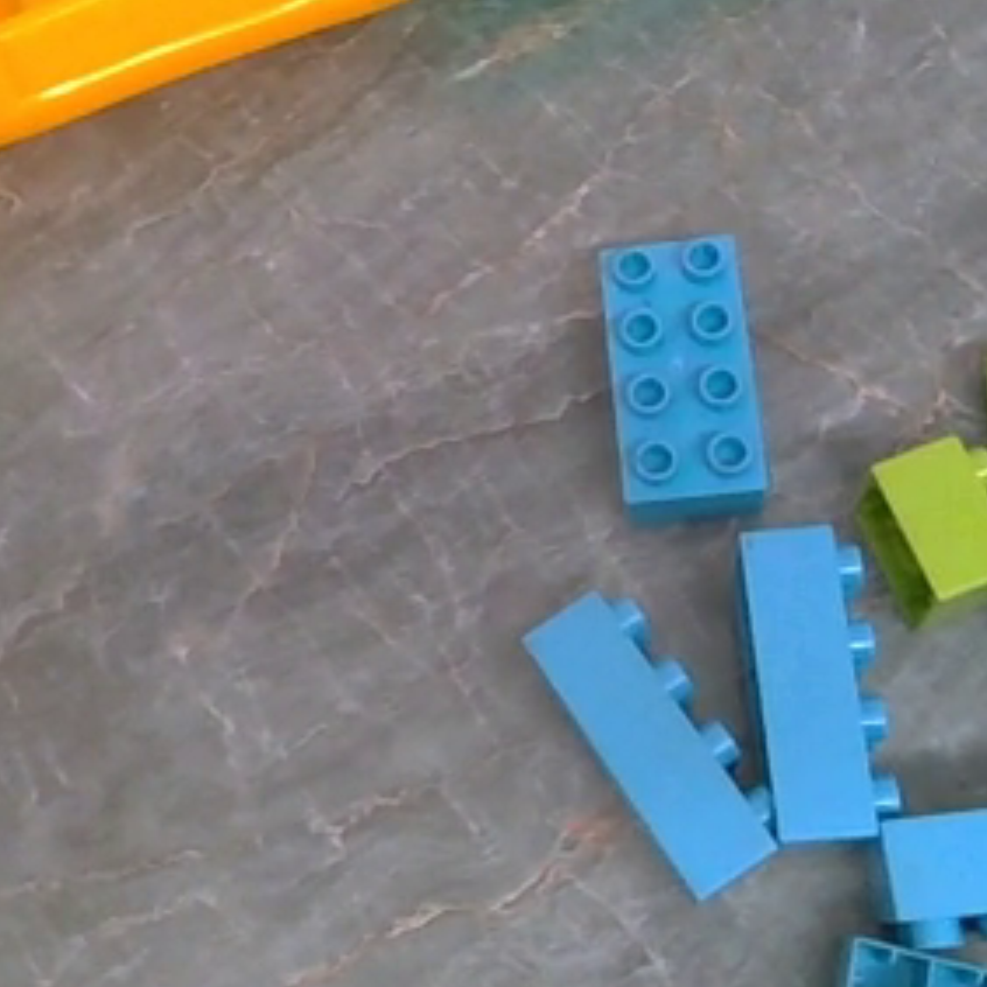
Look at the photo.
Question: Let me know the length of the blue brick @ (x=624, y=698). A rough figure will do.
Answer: about 6 cm

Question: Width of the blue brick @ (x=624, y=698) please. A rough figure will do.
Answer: about 2 cm

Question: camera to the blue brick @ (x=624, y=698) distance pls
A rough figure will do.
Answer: about 28 cm

